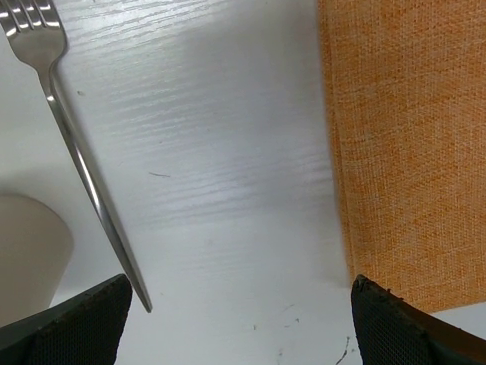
Would a gripper nudging the silver metal fork near (28, 16) straight to the image's closest side edge push it right or left?
left
Is the right half of the image free of the part of the orange woven cloth near (450, 88)?
no
In an unaltered print of this photo, which half, left or right, should you tell a friend to check for the silver metal fork near (28, 16)?
left
